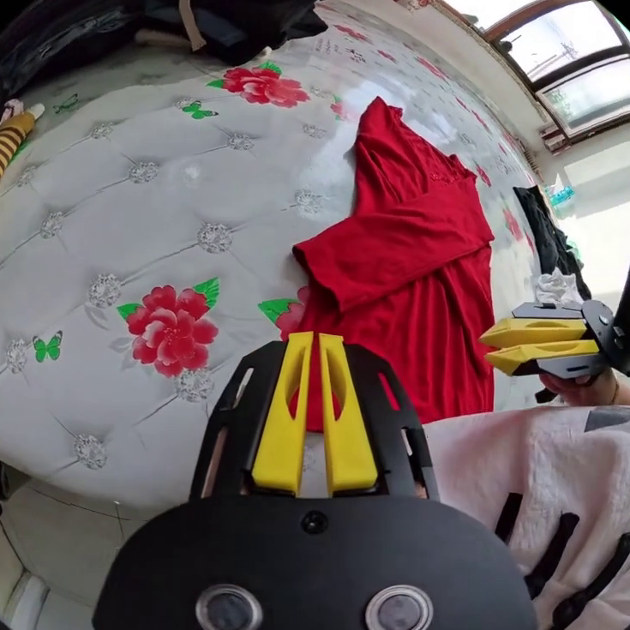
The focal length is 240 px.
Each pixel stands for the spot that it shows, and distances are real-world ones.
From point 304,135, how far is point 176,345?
0.398 m

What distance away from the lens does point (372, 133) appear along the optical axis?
416 mm

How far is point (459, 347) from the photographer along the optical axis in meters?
0.392

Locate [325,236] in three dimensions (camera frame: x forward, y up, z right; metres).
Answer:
(0.328, 0.110, 0.014)

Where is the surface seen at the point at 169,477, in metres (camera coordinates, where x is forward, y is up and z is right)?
(0.193, -0.170, -0.159)

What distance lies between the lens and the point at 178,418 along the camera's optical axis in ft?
0.705

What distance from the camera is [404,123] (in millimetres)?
527

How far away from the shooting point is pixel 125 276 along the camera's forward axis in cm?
22.6

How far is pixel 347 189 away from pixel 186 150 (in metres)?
0.260

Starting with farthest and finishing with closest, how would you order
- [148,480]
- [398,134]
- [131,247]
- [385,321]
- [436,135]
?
[436,135]
[398,134]
[385,321]
[131,247]
[148,480]

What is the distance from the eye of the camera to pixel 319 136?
14.97 inches

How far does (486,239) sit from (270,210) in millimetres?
541

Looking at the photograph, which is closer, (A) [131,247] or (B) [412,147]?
(A) [131,247]

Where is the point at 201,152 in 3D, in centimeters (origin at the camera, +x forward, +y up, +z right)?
(28.8, 24.1, -16.6)

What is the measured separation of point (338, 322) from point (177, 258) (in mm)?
213

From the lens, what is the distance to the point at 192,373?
0.767 ft

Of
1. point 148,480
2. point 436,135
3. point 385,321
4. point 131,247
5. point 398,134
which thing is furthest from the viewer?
point 436,135

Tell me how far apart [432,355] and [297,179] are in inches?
13.82

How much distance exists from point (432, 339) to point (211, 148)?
46.0 centimetres

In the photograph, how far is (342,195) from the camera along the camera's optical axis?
36.5 centimetres

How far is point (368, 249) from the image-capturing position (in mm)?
349

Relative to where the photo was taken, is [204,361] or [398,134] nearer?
[204,361]

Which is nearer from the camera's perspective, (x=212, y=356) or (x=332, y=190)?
(x=212, y=356)
